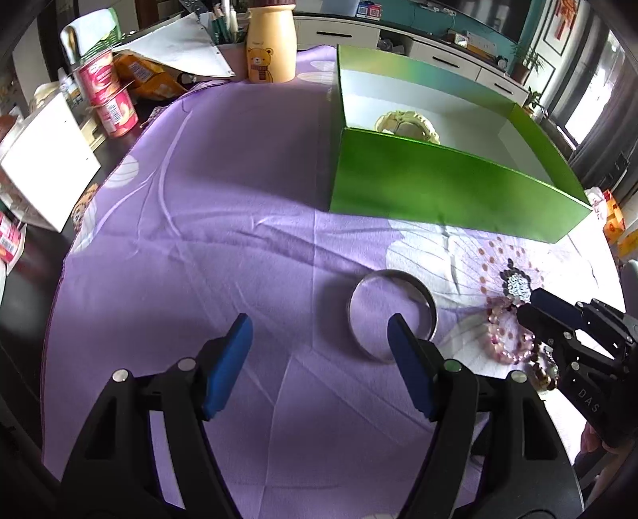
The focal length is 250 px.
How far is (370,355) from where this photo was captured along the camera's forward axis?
0.131 m

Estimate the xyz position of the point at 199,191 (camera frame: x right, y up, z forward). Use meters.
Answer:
(-0.095, 0.049, 0.176)

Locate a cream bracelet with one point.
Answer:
(406, 123)

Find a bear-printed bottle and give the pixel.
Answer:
(271, 43)

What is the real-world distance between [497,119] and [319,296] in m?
0.370

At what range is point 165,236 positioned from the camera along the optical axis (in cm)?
15.5

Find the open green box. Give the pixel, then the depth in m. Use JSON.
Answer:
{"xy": [438, 187], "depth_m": 0.143}

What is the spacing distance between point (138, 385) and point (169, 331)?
0.068 meters

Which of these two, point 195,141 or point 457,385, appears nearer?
point 457,385

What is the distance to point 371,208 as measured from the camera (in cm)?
16.9

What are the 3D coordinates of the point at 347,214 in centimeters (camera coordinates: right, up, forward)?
(2.0, 2.7, 17.6)

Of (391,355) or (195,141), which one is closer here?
(391,355)

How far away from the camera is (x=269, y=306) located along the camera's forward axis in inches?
5.54

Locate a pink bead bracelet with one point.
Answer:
(500, 348)

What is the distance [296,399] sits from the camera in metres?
0.117

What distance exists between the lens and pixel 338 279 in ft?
0.498

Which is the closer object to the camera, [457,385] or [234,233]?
[457,385]

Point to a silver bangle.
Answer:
(353, 303)

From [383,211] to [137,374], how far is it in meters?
0.204

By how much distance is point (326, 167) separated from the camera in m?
0.198

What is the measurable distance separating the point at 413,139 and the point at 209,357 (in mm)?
140

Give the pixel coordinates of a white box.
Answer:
(43, 168)

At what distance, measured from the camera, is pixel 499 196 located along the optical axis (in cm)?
14.1
